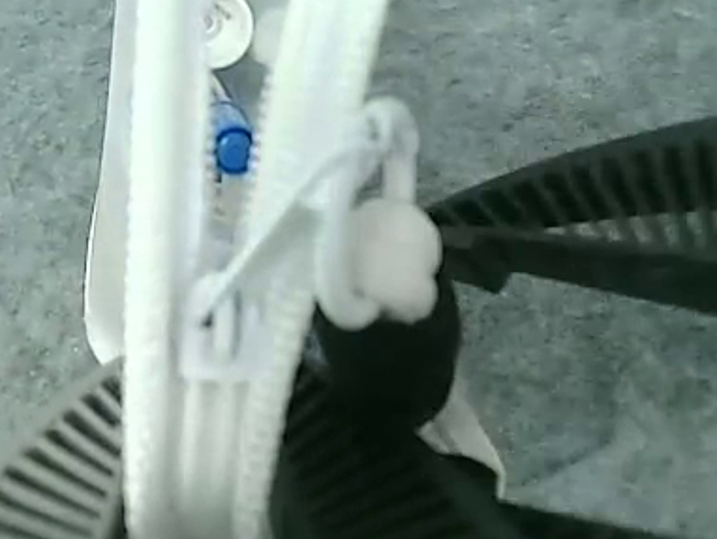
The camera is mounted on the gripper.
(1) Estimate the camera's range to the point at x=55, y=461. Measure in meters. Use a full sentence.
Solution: Seen from the camera, the point at x=55, y=461 lies at a depth of 0.095 meters.
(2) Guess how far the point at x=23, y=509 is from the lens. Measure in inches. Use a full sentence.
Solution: From the lens, the point at x=23, y=509 is about 3.5 inches away.
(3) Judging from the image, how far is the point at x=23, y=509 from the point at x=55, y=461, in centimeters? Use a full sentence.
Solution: The vector from the point at x=23, y=509 to the point at x=55, y=461 has a length of 0.7 centimeters.
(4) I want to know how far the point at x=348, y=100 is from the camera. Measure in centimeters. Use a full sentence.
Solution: Measured from the camera, the point at x=348, y=100 is 8.5 centimeters away.
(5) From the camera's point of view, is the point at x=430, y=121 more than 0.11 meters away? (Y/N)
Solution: Y
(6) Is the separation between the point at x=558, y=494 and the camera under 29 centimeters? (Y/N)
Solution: Y
